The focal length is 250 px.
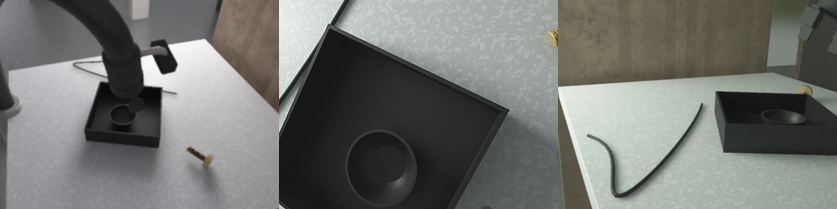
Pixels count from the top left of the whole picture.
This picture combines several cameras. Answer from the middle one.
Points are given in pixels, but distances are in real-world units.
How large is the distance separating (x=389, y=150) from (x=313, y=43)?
6.88 inches

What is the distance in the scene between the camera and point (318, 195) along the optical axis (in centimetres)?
30.0

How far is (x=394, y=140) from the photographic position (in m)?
0.27

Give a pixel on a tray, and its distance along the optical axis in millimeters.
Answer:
[357,105], 295 millimeters

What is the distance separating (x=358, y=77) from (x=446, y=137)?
127 millimetres

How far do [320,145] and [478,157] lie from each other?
0.20m

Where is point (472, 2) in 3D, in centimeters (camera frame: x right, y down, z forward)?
(5.7, -11.0, 27.3)

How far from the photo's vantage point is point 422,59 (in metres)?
0.28

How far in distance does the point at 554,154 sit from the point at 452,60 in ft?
0.45

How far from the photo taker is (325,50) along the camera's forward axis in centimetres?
26.9

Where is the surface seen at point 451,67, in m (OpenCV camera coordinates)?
(0.035, -0.041, 0.274)

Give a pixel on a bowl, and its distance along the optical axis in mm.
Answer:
(381, 168), 278 mm

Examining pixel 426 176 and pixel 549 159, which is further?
pixel 426 176

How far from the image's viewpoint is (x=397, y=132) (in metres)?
0.28

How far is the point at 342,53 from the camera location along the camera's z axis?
0.982 ft

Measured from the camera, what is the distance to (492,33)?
0.27 metres

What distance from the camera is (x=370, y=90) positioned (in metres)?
0.29
